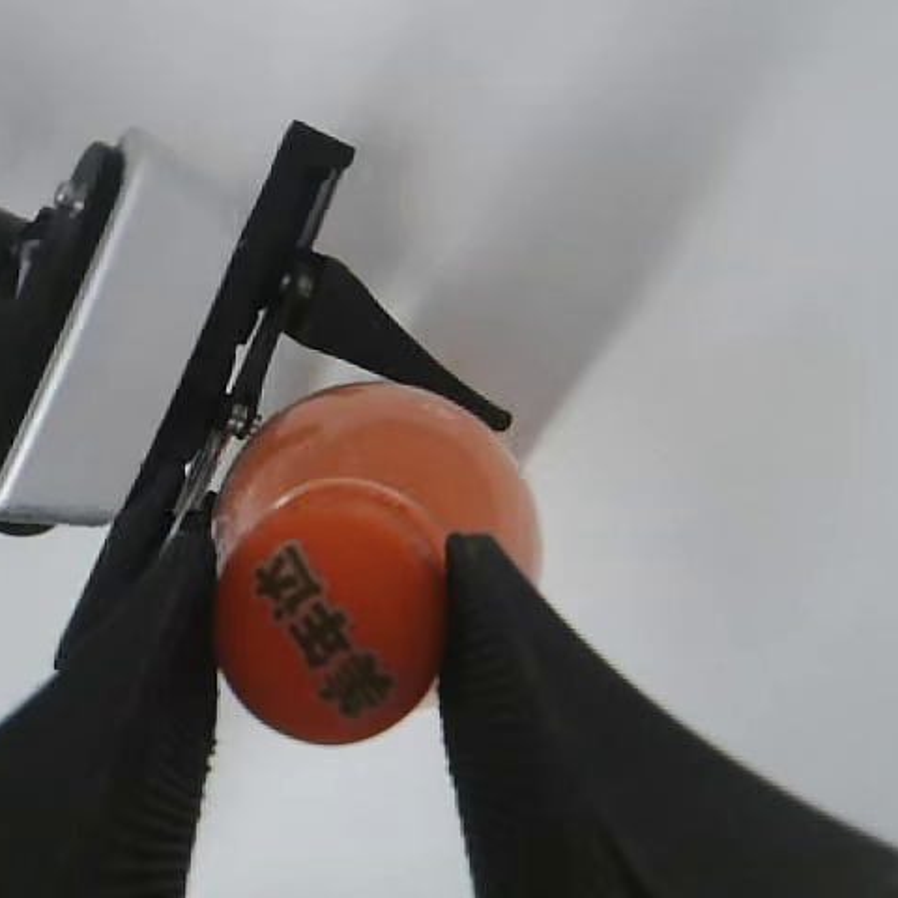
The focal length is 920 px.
- How far away is the cap located at 330,635 from the hand's fingertips?
- About 1.5 cm from the cap located at 330,635.
